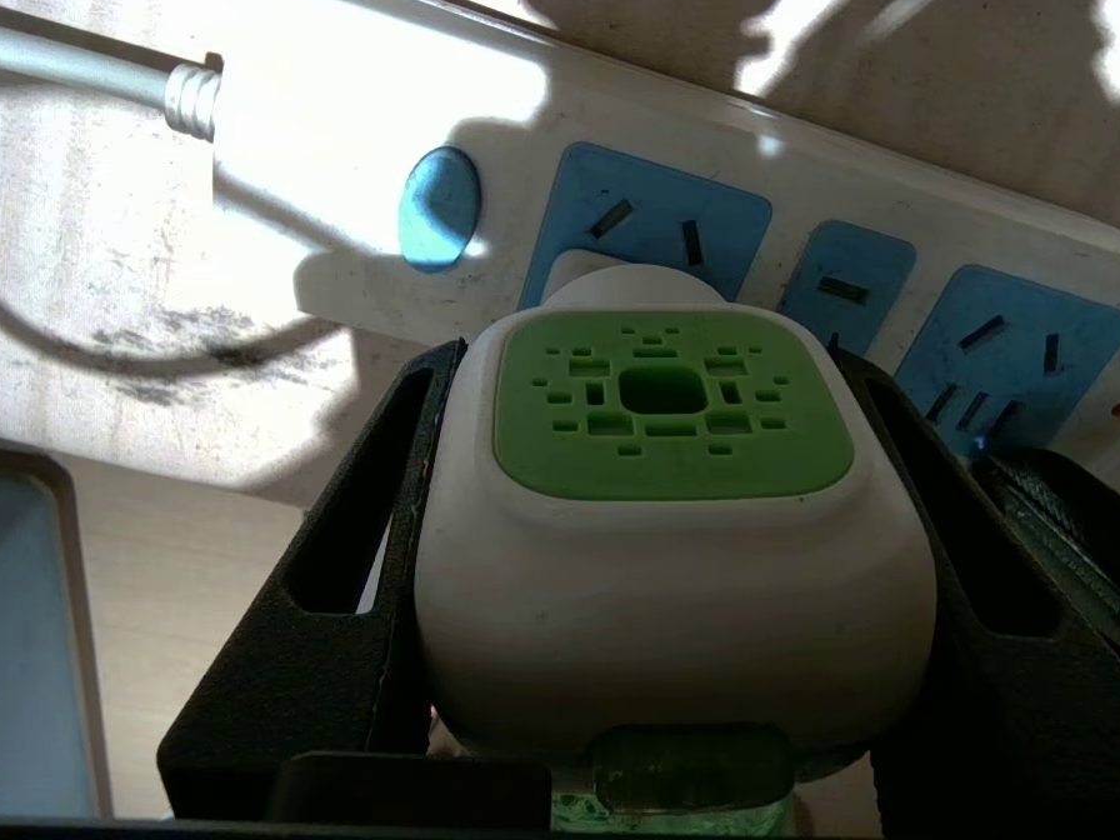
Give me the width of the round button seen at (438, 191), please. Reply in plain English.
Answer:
About 1.3 cm.
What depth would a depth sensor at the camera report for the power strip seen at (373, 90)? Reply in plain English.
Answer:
It's about 12.5 cm away.
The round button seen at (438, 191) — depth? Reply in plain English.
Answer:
That's 13.2 cm.
